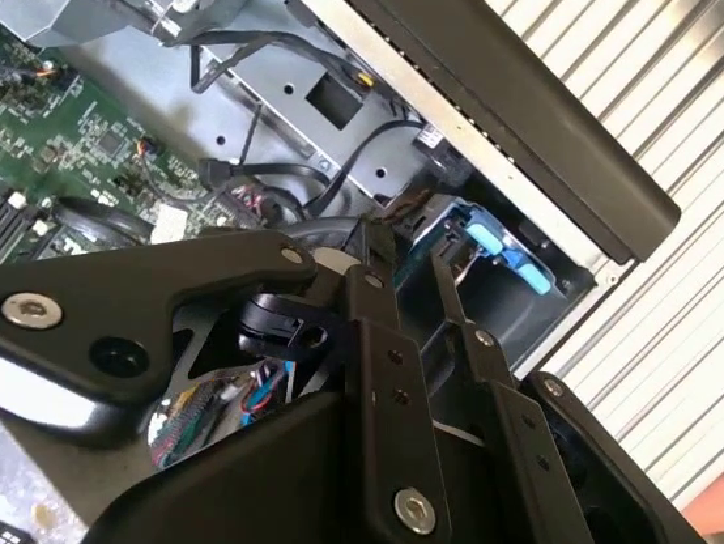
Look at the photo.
estimated depth of the surface at (254, 345) = 106 millimeters.
estimated depth of the surface at (98, 387) = 63 millimeters.
estimated depth of the surface at (383, 103) = 255 millimeters.
estimated depth of the surface at (468, 106) = 195 millimeters.
estimated depth of the surface at (228, 90) = 343 millimeters.
estimated depth of the surface at (448, 531) = 64 millimeters.
depth reading for the surface at (512, 5) = 339 millimeters.
dist the surface at (254, 345) to the surface at (228, 90) = 279 millimeters.
